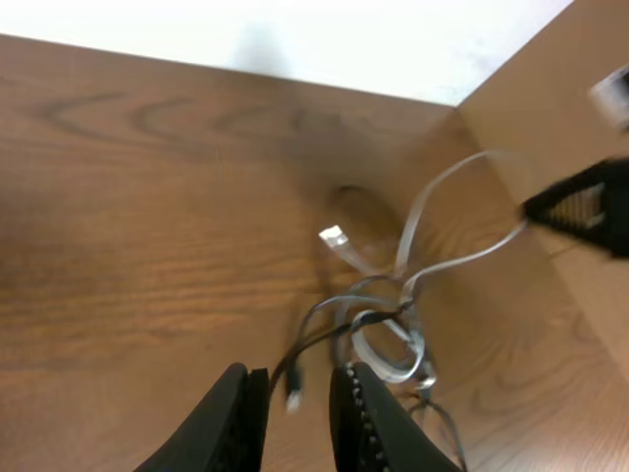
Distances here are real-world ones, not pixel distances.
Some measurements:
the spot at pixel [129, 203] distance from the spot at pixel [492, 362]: 53.6 cm.
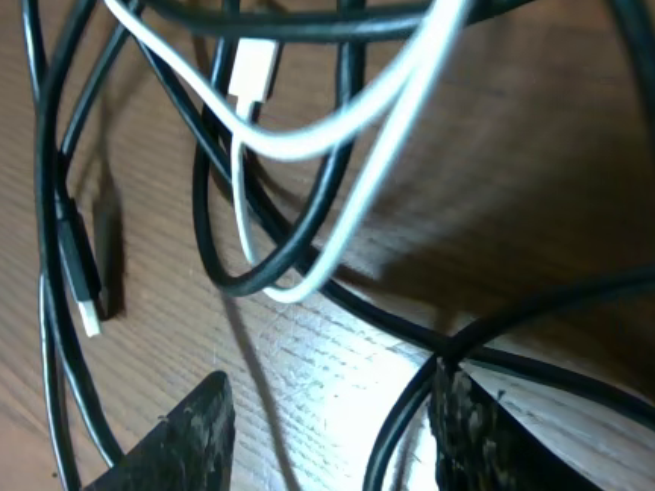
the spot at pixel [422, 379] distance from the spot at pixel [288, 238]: 4.8 cm.
